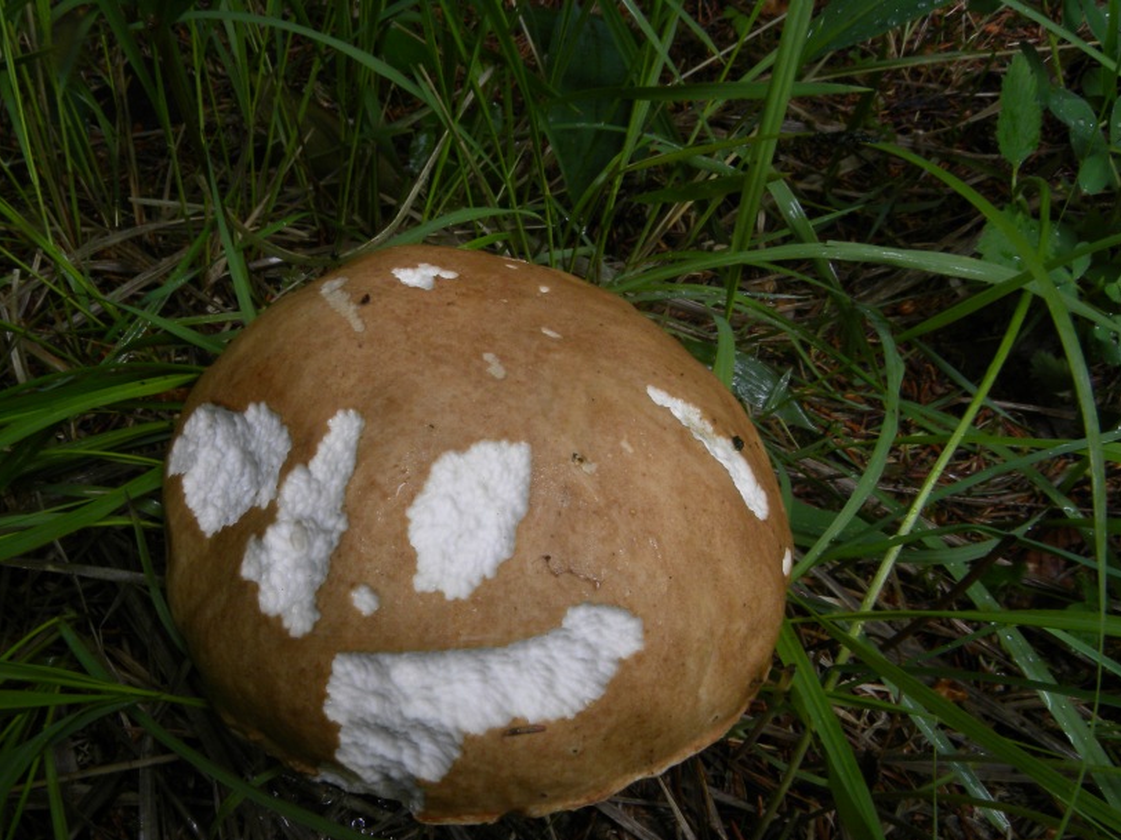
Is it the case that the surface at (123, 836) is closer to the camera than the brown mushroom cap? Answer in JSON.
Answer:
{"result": false}
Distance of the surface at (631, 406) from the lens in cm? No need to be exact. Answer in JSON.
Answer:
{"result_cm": 26}
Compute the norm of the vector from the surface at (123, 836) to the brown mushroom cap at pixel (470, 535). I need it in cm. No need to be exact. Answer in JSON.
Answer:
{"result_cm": 16}
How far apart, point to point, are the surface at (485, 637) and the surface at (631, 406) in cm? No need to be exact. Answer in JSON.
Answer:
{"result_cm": 7}
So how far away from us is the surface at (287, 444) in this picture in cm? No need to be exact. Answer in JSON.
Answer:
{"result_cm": 26}
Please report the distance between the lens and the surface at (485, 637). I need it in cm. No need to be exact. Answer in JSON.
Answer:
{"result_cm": 24}
